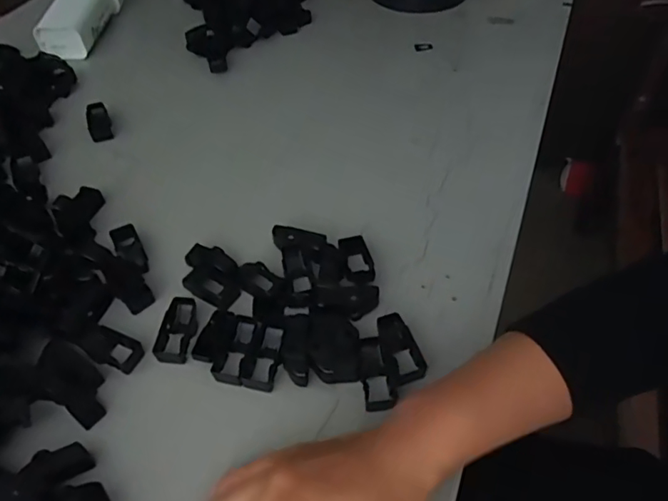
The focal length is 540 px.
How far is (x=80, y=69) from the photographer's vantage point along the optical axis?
721mm

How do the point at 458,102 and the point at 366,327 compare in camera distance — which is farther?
the point at 458,102

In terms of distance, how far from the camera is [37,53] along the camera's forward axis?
724 millimetres

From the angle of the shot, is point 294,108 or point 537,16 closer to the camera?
point 294,108

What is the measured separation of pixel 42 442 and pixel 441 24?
678 mm

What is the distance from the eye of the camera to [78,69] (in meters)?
0.720

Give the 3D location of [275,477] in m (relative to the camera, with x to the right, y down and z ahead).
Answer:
(-0.031, 0.120, 0.285)

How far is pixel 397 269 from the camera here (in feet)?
1.505

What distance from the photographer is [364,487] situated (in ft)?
0.908

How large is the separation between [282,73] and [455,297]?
391 mm

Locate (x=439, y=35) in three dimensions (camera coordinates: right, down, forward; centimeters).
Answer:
(14.3, -29.2, 73.4)

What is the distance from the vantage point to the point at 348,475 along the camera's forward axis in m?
0.279

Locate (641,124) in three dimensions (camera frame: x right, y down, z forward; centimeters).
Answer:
(55.2, -22.6, 97.1)

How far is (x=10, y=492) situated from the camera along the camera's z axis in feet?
1.009

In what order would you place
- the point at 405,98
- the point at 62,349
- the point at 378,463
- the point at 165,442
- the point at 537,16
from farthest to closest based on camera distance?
the point at 537,16
the point at 405,98
the point at 62,349
the point at 165,442
the point at 378,463

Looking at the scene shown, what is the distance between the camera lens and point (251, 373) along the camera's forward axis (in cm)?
39.6

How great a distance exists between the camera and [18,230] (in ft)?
1.399

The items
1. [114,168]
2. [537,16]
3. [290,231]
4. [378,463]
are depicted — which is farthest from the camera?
[537,16]

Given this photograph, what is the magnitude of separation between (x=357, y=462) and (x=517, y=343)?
0.120m

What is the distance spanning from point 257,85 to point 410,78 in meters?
0.188

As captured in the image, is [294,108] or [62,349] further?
[294,108]

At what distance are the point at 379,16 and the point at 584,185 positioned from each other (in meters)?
0.728

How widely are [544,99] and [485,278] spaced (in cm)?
27.8
